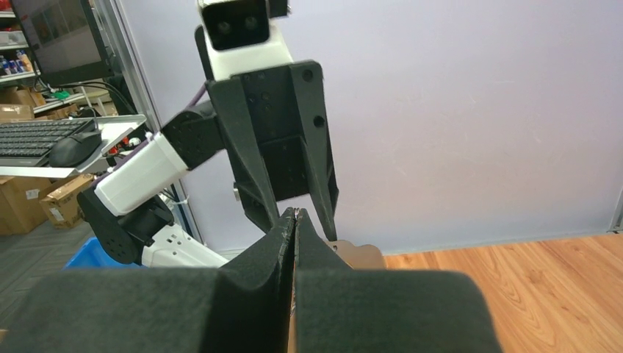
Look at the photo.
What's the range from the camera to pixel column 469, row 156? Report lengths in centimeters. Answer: 68.8 centimeters
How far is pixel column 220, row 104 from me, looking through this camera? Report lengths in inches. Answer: 8.0 inches
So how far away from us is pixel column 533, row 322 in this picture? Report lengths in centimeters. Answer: 53.0 centimeters
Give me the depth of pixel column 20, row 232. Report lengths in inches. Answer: 112.7 inches
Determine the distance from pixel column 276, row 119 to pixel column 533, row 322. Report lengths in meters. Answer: 0.581 meters
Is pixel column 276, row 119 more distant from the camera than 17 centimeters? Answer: yes
